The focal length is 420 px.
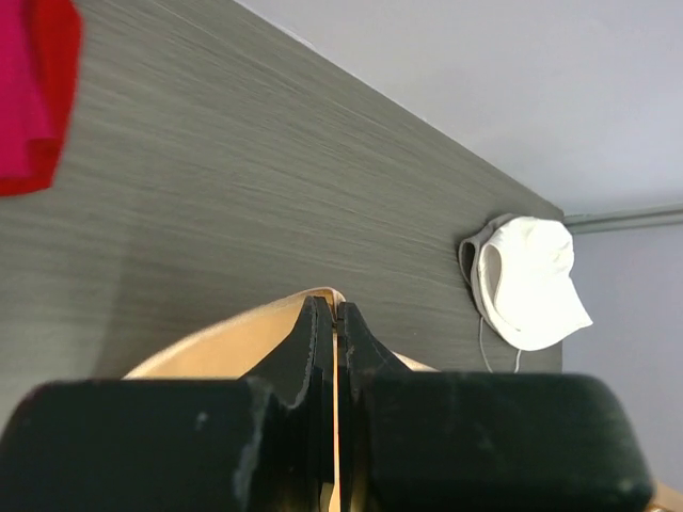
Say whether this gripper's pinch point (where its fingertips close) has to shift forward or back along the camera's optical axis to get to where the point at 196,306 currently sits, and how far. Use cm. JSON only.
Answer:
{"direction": "forward", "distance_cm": 17.4}

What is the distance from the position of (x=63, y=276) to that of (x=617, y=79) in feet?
1.657

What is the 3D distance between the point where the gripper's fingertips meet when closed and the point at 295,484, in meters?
0.095

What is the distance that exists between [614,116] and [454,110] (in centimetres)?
17.7

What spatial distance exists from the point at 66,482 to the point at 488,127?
565 millimetres

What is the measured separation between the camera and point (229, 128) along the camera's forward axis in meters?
0.352

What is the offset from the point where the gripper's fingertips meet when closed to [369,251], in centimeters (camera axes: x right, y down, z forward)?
(3.2, -2.6, 30.1)

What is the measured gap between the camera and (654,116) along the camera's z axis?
0.460 meters

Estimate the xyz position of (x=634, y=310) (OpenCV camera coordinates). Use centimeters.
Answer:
(50.8, 9.2, 72.1)

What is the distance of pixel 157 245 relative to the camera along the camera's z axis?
30.7 centimetres

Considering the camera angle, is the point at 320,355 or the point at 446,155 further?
the point at 446,155

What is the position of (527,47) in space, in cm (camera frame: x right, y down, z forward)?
(16.8, -19.2, 37.7)

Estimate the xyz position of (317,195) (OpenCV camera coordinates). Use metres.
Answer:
(-0.024, -0.061, 0.409)

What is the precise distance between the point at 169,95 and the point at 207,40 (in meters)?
0.064

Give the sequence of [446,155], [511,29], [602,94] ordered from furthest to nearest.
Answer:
1. [446,155]
2. [602,94]
3. [511,29]

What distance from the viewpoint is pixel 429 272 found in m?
0.517

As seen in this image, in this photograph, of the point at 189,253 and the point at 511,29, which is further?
the point at 511,29

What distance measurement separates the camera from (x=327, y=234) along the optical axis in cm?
41.4

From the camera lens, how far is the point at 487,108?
48.2 centimetres

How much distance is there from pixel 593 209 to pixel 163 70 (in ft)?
2.471

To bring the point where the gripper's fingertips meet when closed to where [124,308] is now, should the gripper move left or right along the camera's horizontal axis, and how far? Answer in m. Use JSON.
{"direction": "left", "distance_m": 0.148}

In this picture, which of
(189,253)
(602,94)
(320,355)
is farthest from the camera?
(602,94)

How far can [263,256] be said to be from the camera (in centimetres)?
36.5

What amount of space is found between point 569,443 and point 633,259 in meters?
0.869

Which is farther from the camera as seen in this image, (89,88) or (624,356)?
(624,356)

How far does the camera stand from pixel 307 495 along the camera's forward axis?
6.7 cm

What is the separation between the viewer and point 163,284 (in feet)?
1.010
